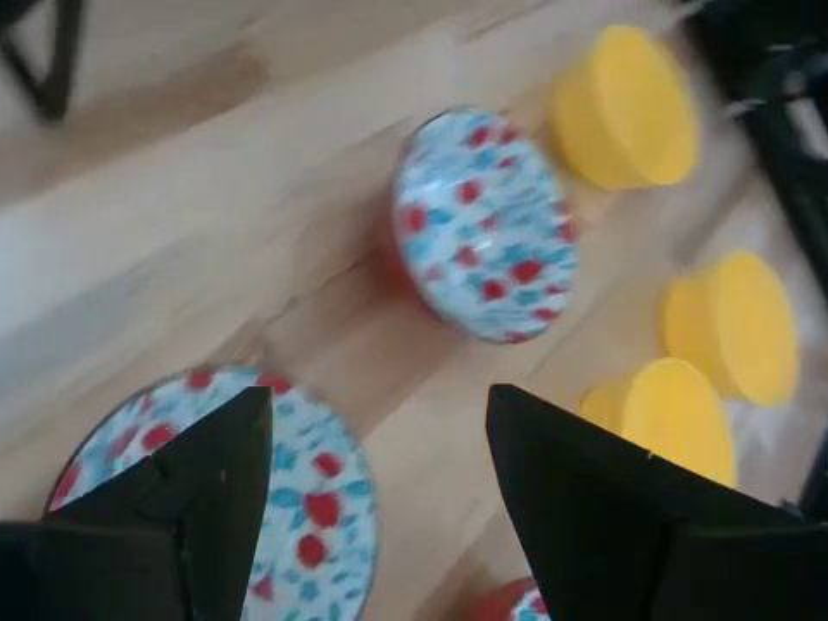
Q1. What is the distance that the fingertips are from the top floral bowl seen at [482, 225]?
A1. 0.246m.

